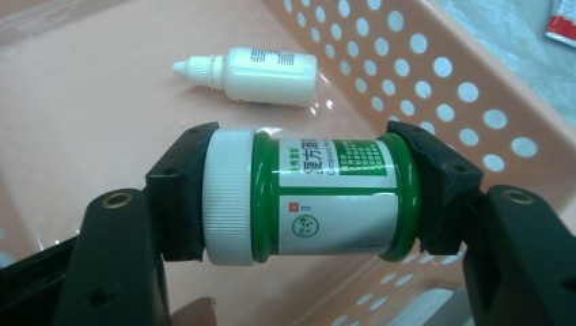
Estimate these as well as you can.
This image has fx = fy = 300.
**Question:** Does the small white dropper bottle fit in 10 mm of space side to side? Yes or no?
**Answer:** no

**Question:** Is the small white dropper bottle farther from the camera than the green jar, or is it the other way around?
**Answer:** the small white dropper bottle

